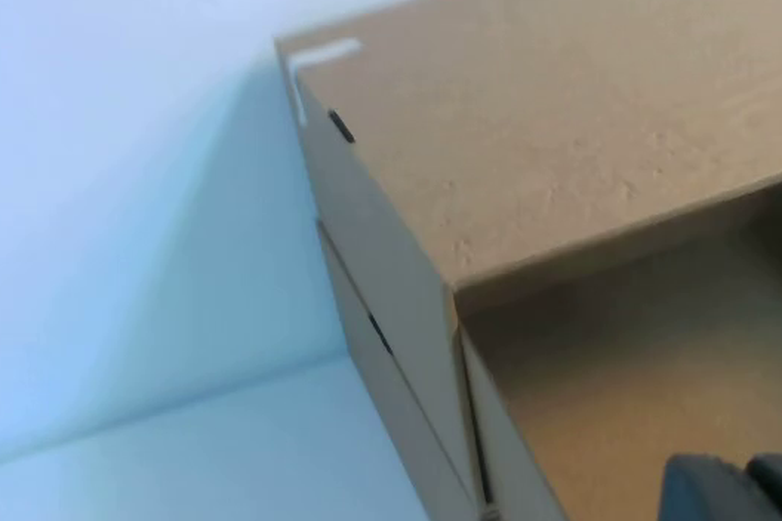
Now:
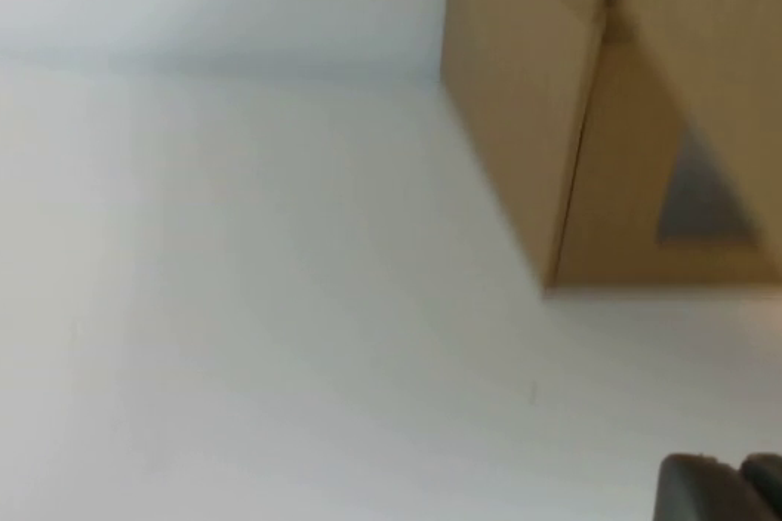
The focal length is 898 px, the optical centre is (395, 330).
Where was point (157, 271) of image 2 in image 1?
out of view
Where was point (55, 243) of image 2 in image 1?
out of view
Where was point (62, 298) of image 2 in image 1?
out of view
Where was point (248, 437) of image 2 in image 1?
out of view
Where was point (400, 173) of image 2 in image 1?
out of view
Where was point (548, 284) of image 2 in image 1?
out of view
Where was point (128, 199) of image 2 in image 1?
out of view
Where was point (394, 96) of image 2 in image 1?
[364, 478]
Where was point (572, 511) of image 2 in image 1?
out of view
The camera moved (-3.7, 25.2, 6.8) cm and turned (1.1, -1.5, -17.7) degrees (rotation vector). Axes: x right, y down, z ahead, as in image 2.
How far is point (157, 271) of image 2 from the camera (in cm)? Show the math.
Same point in image 1: out of view, so can't triangulate
Estimated depth ≈ 38.1 cm
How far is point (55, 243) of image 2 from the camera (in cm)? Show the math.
Same point in image 1: out of view, so can't triangulate
Estimated depth ≈ 39.6 cm
